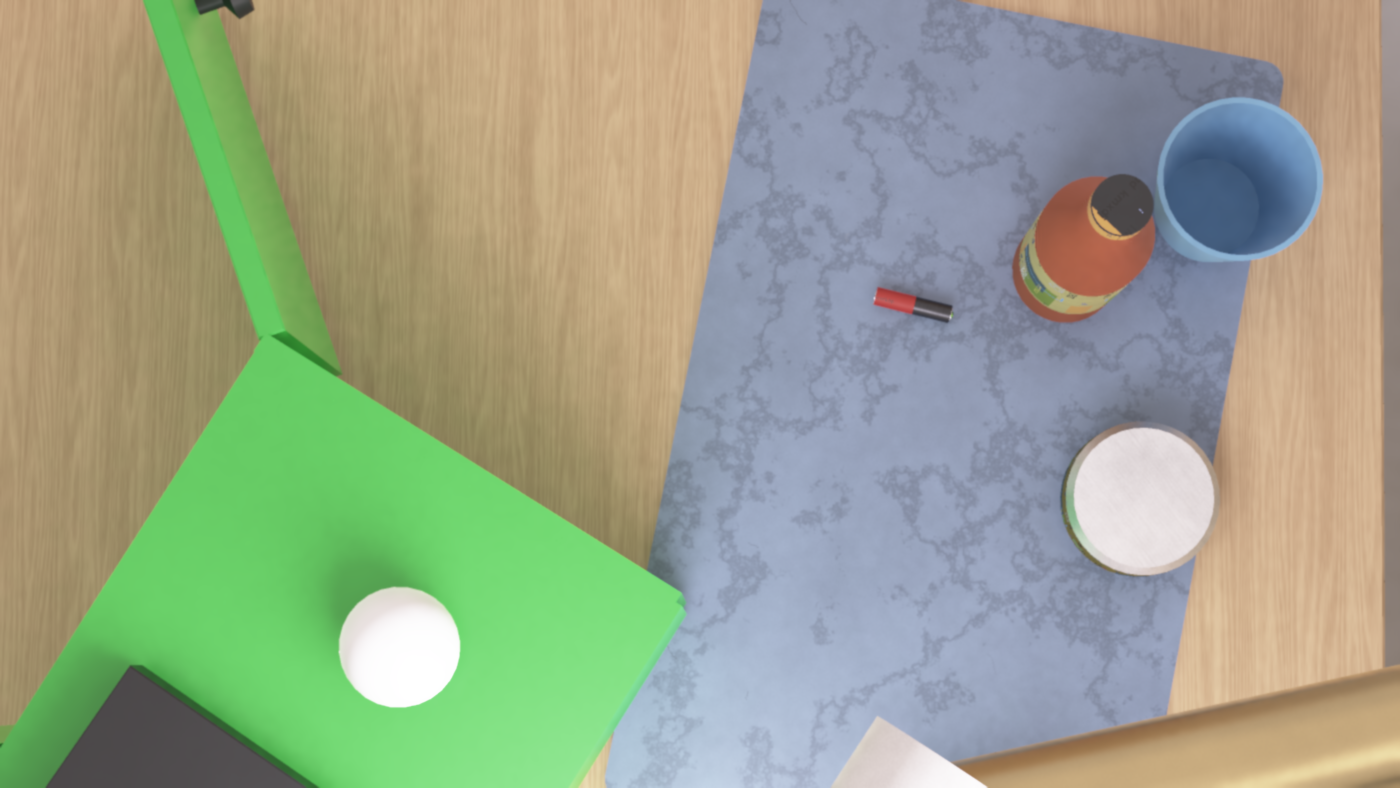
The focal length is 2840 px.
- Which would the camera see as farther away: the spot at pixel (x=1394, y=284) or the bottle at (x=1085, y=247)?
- the spot at pixel (x=1394, y=284)
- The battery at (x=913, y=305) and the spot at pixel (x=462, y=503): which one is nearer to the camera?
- the spot at pixel (x=462, y=503)
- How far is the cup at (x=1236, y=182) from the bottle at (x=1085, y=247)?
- 0.21 metres
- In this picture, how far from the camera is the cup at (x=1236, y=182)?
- 1.61 metres
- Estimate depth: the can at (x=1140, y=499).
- 1.56 metres
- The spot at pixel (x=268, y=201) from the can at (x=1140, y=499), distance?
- 0.50 metres
